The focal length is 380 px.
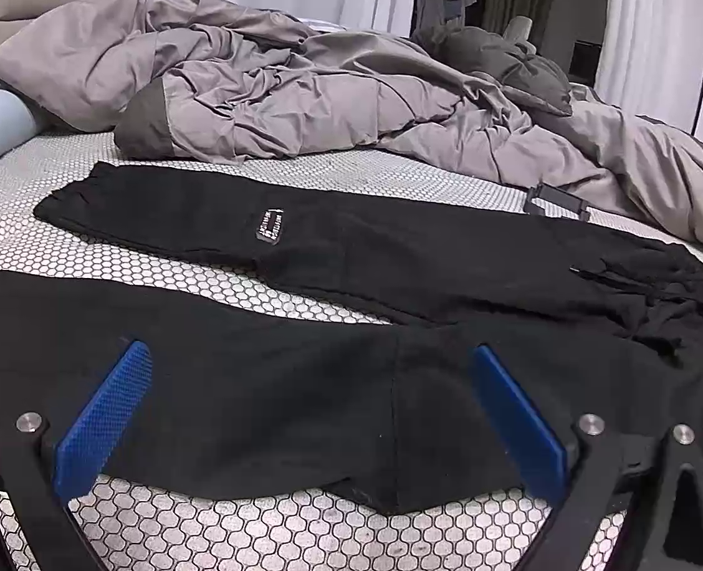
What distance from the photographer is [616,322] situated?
1.035ft

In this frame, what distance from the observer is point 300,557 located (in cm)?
14.2

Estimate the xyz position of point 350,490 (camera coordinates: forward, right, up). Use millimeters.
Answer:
(173, 2, -102)

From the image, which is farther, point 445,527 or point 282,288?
point 282,288

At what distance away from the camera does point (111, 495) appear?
0.14 metres

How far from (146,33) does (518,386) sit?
795 millimetres

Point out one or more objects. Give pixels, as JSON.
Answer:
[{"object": "unfolded black pants", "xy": [259, 381]}]

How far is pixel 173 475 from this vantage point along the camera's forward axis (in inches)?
6.02

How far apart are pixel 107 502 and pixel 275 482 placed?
83 millimetres

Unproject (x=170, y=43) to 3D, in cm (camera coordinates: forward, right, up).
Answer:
(53.1, -31.5, 42.2)

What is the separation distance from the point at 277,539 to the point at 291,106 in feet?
1.90

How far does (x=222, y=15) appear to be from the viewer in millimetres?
600

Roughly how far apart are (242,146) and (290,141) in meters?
0.07

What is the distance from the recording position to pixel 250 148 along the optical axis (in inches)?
20.17

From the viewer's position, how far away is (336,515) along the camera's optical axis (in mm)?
166

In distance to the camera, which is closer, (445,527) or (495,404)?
(495,404)

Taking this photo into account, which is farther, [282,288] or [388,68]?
[388,68]

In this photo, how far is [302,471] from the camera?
17.3 cm
